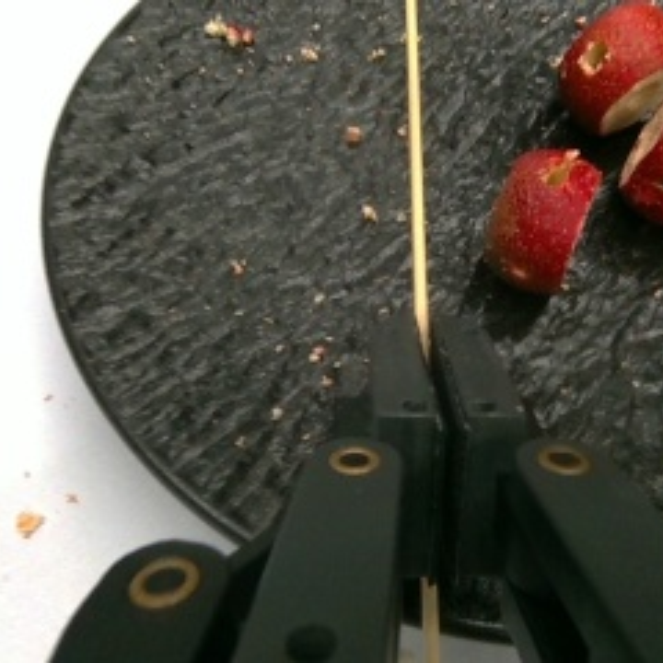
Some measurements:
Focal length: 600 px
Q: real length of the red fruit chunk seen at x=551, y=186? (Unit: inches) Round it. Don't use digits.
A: one inch
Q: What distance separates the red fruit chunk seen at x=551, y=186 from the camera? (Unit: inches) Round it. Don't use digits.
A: five inches
